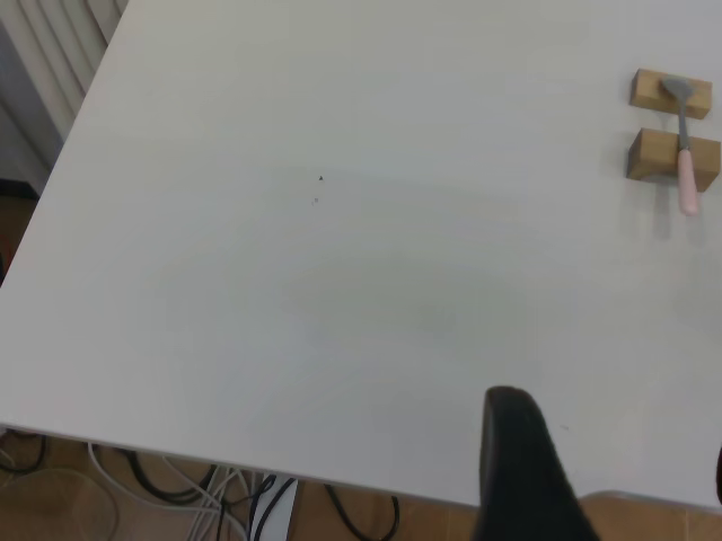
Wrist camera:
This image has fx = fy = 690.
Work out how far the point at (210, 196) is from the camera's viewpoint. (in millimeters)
The camera is 565 mm from the point at (210, 196).
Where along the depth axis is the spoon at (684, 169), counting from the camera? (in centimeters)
The depth is 53.6 cm.
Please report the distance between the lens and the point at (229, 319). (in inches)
It's roughly 20.3 in from the lens.
